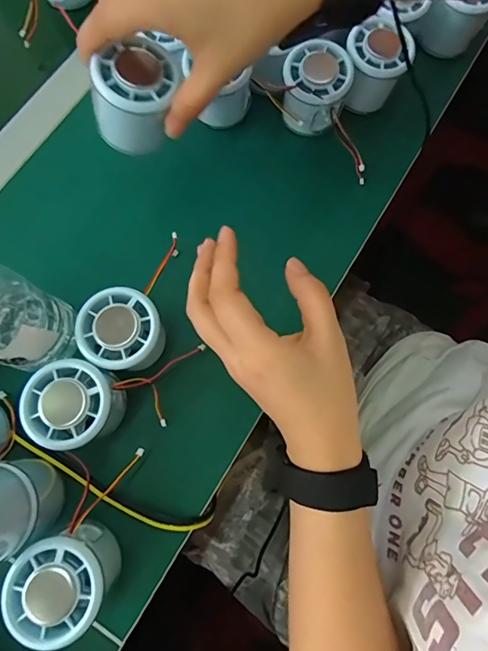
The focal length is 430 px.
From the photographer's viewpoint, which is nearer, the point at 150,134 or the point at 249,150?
the point at 150,134

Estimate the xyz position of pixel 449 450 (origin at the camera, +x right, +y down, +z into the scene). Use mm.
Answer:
(150, 90, 321)

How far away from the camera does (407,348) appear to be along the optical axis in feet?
1.60

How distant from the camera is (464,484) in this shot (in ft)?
1.00

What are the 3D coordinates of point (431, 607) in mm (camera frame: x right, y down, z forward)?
(109, 163, 262)

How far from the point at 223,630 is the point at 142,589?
1.719 feet

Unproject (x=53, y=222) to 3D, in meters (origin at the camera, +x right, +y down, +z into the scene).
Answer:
(-0.183, -0.100, 0.404)

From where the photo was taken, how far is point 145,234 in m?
0.44

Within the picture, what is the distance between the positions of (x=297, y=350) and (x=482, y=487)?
0.526 ft

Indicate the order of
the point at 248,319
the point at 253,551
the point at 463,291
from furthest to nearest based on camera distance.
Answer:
the point at 463,291 > the point at 253,551 > the point at 248,319

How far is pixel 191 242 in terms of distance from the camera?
17.45 inches

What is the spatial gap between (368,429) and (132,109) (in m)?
0.37

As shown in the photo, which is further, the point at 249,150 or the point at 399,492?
the point at 249,150

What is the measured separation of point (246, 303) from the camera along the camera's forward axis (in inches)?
9.63

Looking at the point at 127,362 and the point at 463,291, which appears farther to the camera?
the point at 463,291

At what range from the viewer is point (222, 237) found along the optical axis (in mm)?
255

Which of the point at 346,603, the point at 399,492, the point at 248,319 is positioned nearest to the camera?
the point at 248,319

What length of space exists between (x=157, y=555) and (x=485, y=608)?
22.3 centimetres

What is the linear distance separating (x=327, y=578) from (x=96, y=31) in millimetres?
368

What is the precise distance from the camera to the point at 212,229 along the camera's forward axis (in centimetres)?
44.4

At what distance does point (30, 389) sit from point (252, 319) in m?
0.16

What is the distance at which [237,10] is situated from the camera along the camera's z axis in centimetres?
21.6

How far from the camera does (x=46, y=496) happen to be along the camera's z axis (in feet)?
1.02
